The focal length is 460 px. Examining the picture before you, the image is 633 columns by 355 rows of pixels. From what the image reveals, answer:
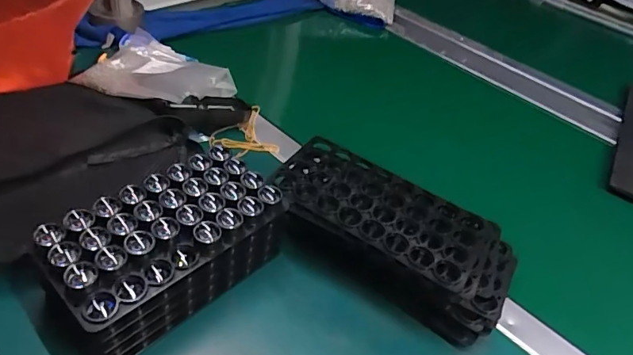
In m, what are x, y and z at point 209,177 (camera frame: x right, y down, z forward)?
(-0.098, 0.000, 0.409)

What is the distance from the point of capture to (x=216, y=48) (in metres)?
0.83

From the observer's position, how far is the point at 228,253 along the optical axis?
1.265ft

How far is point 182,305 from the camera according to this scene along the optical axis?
37.8 cm

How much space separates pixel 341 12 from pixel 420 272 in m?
0.65

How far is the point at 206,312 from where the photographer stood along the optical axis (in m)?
0.40

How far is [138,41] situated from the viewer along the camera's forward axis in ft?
2.17

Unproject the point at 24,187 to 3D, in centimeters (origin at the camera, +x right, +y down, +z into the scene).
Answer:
(-28.6, 1.0, 42.9)

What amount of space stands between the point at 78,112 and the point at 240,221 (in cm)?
26.6

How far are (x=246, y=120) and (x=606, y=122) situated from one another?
57.1cm

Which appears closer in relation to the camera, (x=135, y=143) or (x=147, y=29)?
(x=135, y=143)

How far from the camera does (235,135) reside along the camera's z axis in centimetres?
59.5

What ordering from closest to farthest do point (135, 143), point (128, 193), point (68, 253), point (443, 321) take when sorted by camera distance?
1. point (68, 253)
2. point (128, 193)
3. point (443, 321)
4. point (135, 143)

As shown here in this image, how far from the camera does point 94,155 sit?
457 mm

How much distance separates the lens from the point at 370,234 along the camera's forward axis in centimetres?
41.5

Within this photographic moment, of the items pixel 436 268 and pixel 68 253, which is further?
pixel 436 268

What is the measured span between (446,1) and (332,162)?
92.9 centimetres

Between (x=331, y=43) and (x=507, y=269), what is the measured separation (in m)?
0.61

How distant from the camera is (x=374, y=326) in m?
0.42

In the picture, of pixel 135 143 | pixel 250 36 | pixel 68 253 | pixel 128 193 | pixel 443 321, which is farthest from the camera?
pixel 250 36

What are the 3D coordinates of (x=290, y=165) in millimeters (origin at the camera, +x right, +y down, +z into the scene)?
(-28, -12, 469)

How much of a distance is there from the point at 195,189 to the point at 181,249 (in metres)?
0.06

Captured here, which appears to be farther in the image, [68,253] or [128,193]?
[128,193]
